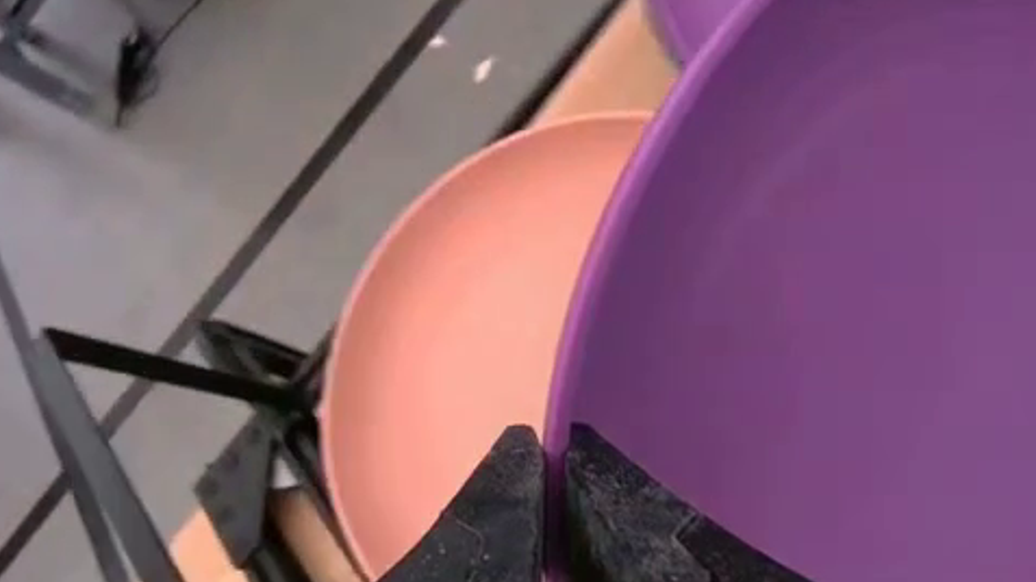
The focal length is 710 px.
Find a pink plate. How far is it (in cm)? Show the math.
Position in the image: (450, 352)
Edge pixels: (368, 575), (526, 131)
Apparent span = √((526 - 368)² + (575 - 131)²) = 471 px
Real span ≈ 18.7 cm
Depth = focal length × real span / apparent span = 710 × 18.7 / 471 = 28.2 cm
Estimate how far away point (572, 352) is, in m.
0.098
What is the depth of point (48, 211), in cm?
226.4
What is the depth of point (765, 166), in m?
0.112
